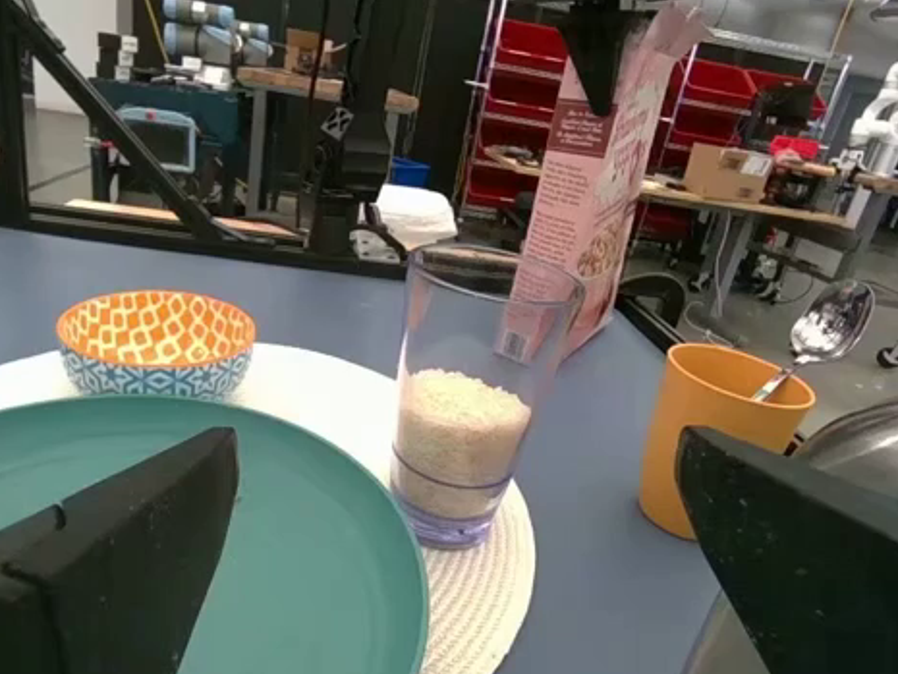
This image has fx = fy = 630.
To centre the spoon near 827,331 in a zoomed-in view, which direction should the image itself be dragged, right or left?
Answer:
Left.
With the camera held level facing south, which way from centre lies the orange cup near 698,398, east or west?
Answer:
West.
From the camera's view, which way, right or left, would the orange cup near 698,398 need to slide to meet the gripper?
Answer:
Left.
